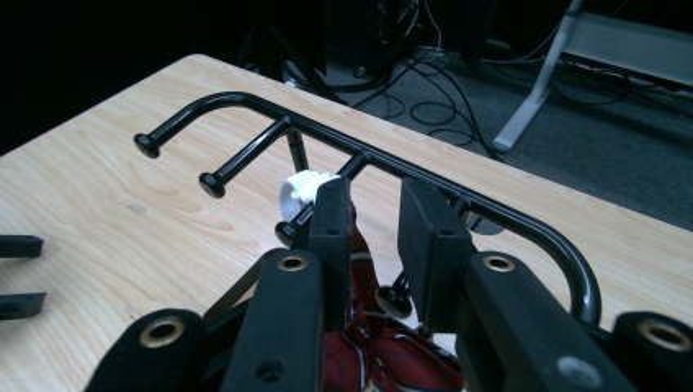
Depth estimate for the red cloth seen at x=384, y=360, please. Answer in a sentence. The z-distance from the camera to the red cloth seen at x=384, y=360 is 0.7 ft.
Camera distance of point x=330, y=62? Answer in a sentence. From the lens, point x=330, y=62 is about 5.8 ft away.
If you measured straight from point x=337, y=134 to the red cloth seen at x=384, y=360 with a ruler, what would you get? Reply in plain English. Straight-line distance, point x=337, y=134 to the red cloth seen at x=384, y=360: 0.5 ft.
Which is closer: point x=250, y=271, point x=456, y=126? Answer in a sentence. Between point x=250, y=271 and point x=456, y=126, the one that comes first in depth is point x=250, y=271.
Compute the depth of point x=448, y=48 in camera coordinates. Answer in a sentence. Measured from the camera, point x=448, y=48 is 5.6 ft away.
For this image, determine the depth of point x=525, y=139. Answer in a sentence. From the lens, point x=525, y=139 is about 4.4 ft away.
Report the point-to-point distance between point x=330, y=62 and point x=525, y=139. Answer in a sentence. The Euclidean distance from point x=330, y=62 to point x=525, y=139 measures 3.2 ft.
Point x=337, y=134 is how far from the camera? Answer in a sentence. The camera sees point x=337, y=134 at a depth of 0.5 ft.
